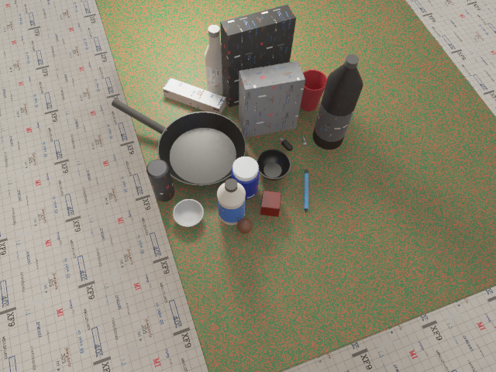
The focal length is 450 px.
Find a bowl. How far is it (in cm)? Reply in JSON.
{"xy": [273, 164], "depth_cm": 124.3}
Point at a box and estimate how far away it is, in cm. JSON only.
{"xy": [194, 96], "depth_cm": 131.1}
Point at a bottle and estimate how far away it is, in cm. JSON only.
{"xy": [231, 201], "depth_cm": 105.6}
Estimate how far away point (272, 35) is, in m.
1.150
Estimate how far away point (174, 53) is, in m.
1.438
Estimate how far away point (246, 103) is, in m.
1.153
